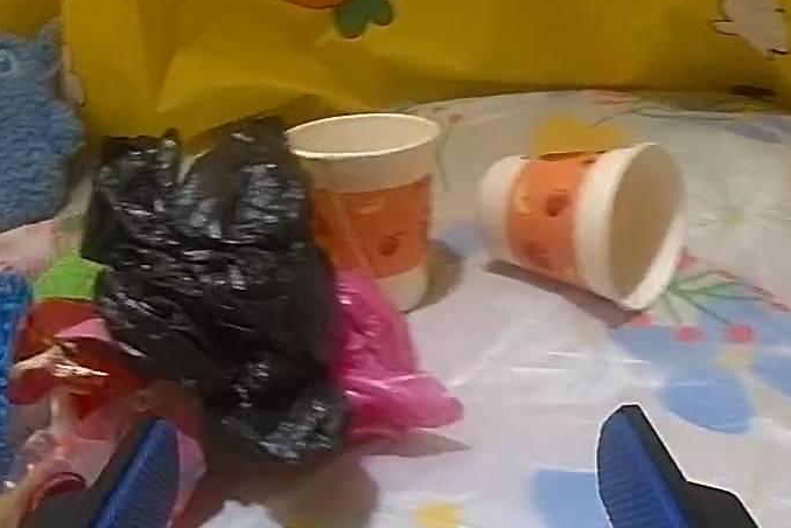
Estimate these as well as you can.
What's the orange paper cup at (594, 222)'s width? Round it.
6 cm.
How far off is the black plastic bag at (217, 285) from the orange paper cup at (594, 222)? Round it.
15 cm.
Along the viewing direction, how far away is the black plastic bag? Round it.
20 cm.
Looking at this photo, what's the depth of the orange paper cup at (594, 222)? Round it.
28 cm.
